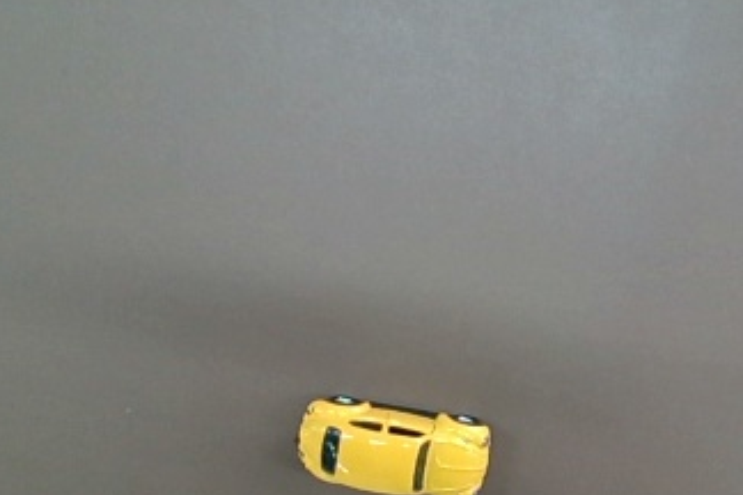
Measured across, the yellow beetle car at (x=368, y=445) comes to 5 cm.
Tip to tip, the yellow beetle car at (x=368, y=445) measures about 10 cm.
